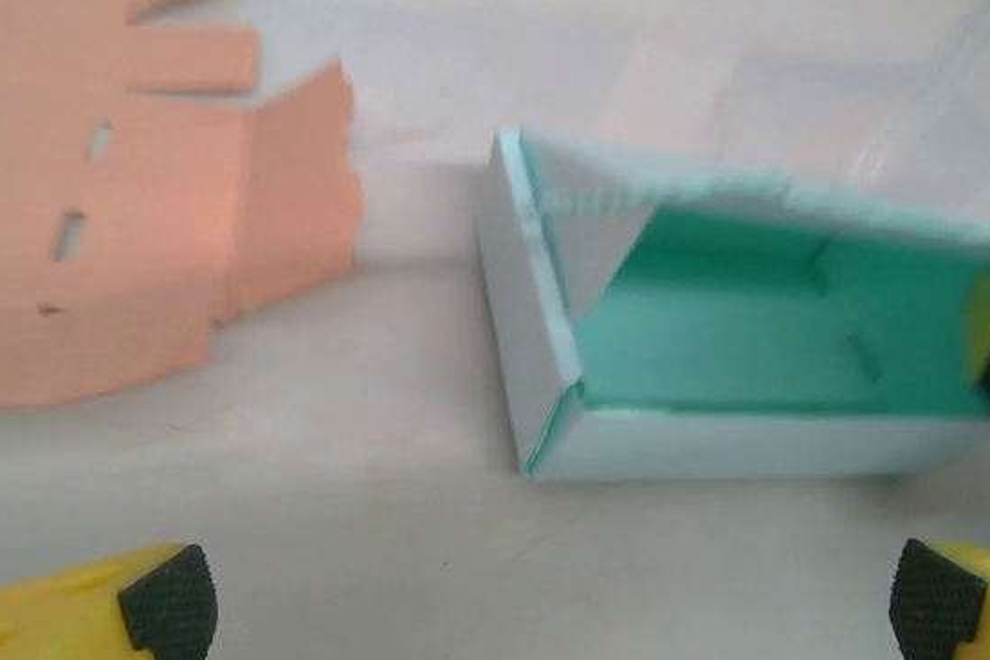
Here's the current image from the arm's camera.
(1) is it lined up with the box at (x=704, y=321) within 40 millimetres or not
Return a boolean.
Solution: false
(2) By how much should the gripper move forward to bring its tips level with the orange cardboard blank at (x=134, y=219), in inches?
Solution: 5.4 inches
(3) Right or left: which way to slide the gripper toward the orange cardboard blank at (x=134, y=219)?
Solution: left
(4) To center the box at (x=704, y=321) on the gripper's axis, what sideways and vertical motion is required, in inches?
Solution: 2.2 inches to the right, then 1.7 inches down
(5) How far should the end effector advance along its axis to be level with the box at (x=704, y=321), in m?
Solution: 0.164 metres
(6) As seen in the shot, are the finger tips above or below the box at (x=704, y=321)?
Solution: below
